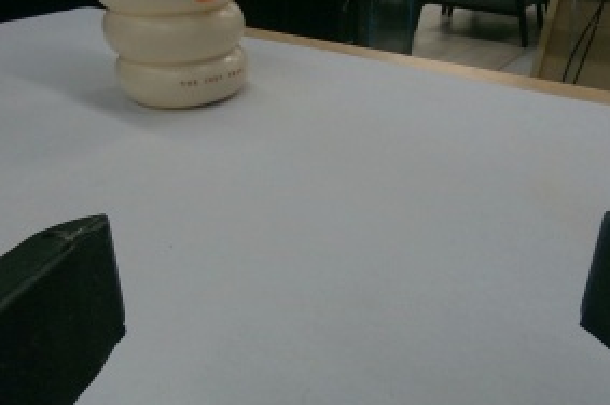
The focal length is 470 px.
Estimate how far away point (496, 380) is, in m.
0.159
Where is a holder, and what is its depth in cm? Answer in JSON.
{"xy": [177, 46], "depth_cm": 32.4}
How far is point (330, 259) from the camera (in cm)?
21.2
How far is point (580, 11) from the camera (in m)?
1.268
